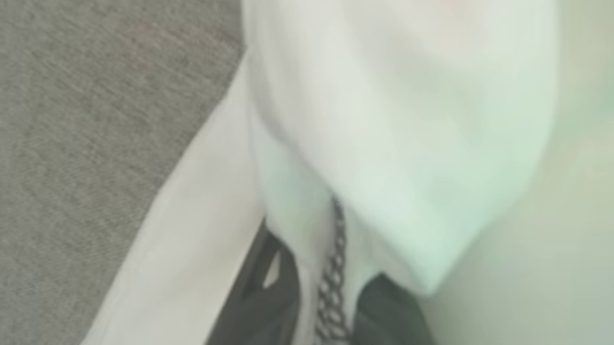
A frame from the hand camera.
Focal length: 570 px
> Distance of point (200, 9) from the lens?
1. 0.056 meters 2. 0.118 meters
2. 0.118 meters
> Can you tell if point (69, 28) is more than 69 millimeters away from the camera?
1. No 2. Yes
2. Yes
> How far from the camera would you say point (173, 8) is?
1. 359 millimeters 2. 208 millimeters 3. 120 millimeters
3. 120 millimeters
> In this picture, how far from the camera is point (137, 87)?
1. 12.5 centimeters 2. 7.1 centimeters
1. 12.5 centimeters
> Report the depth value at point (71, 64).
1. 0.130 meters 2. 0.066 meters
1. 0.130 meters
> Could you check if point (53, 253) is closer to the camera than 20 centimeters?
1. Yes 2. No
1. Yes
